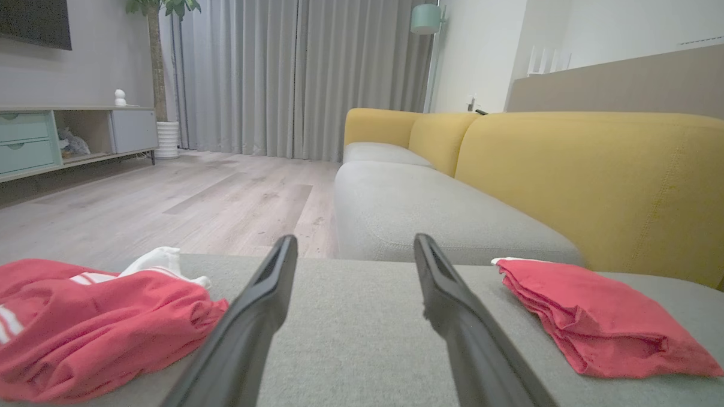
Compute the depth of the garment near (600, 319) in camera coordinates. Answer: 282 millimeters.
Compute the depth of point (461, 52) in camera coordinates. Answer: 2584 millimeters.
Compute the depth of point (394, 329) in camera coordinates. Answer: 292 millimeters.
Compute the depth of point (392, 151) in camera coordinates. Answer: 2233 millimeters.
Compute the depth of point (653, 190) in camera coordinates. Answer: 628 millimeters.
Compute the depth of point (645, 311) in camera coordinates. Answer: 302 millimeters.
